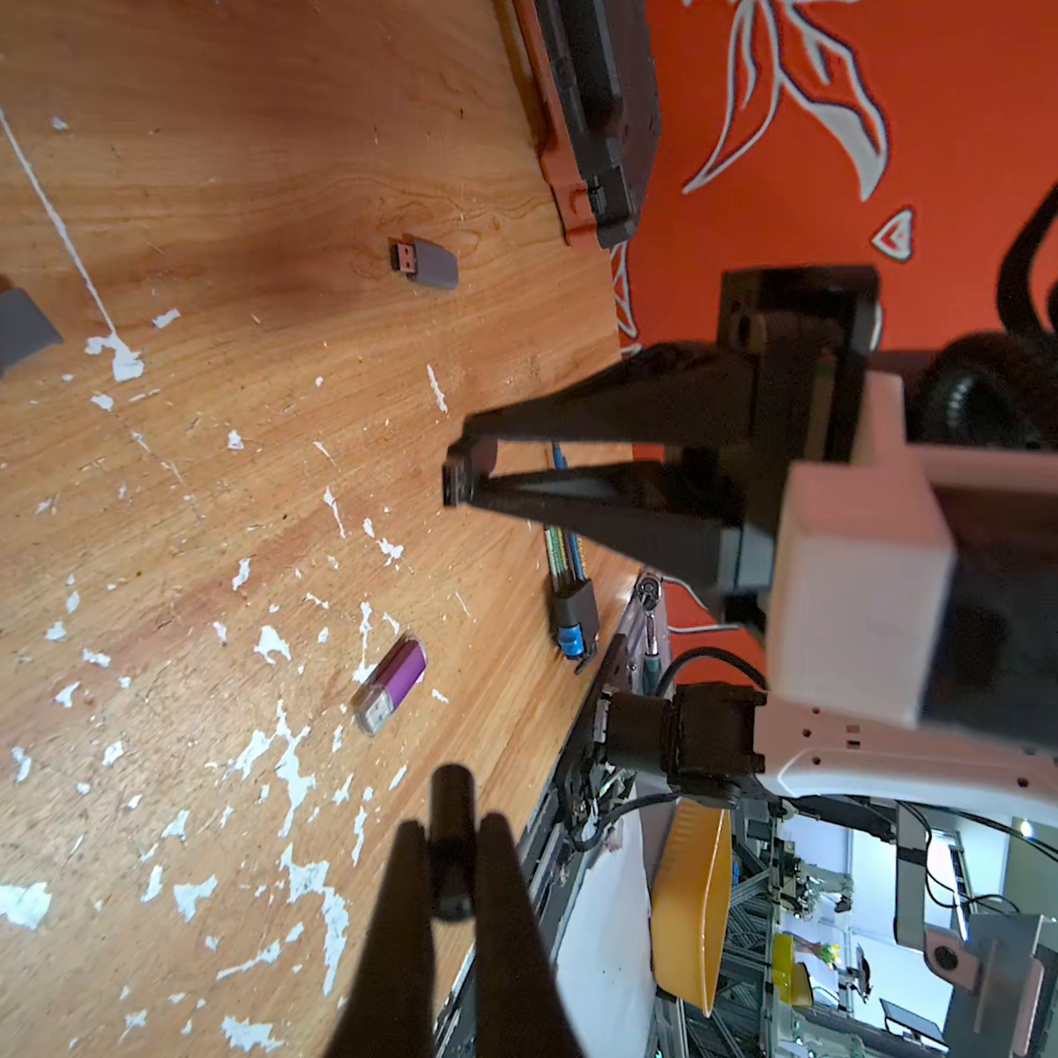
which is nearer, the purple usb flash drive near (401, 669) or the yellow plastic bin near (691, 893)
purple usb flash drive
